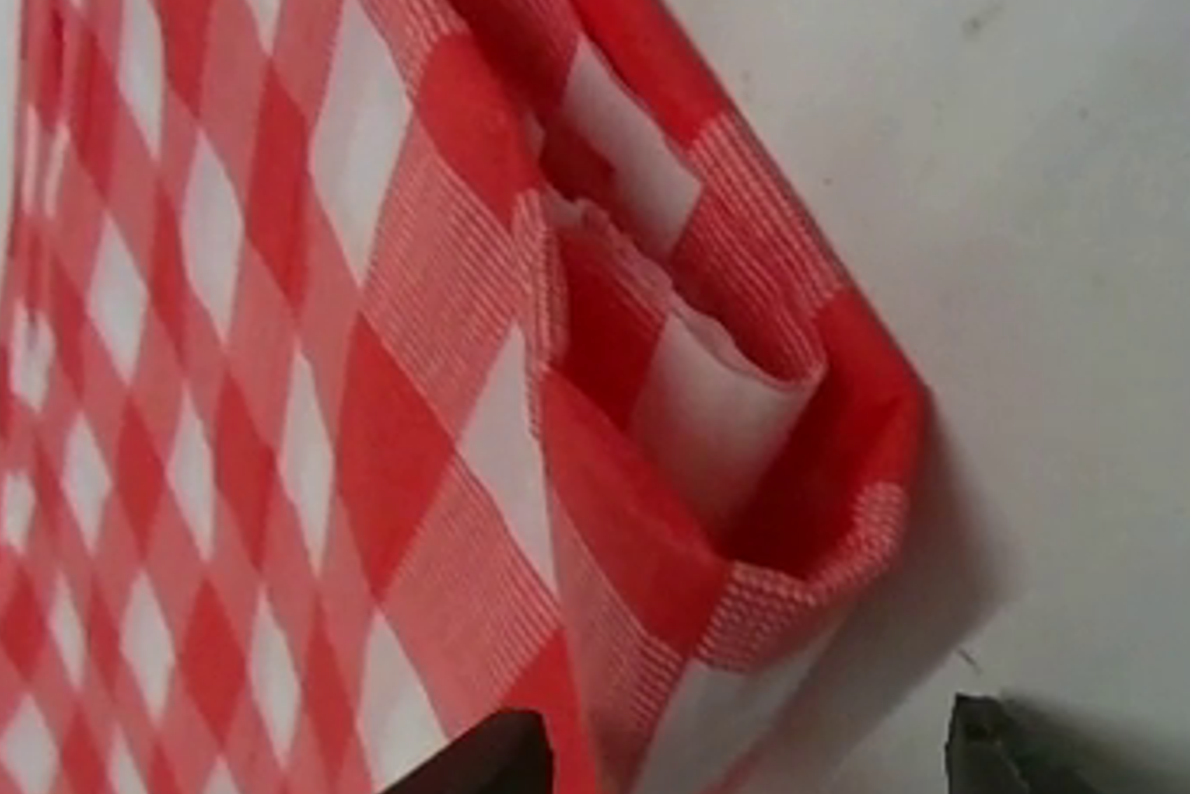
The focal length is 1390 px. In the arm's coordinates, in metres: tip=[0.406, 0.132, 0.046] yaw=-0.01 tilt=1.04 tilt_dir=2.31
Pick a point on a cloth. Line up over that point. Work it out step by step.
Cloth: at (446, 386)
Going straight down, the gripper lands at: (749, 734)
Offset right in the picture ~ -0.051 m
Offset up in the picture ~ 0.035 m
Picture right, in the arm's axes = (cos(yaw), sin(yaw)) = (cos(-0.01), sin(-0.01)) = (1.000, -0.010)
Picture up, in the arm's axes = (-sin(yaw), cos(yaw)) = (0.010, 1.000)
Move = offset right * picture right + offset up * picture up = -0.051 * (1.000, -0.010) + 0.035 * (0.010, 1.000) = (-0.051, 0.036) m
Target = tip + move = (0.406, 0.132) + (-0.051, 0.036) = (0.355, 0.168) m
Distance to move = sqrt((-0.051)**2 + 0.036**2) = 0.062 m
Lined up to begin with (within 0.02 m)? 0.062 >= 0.02, so no
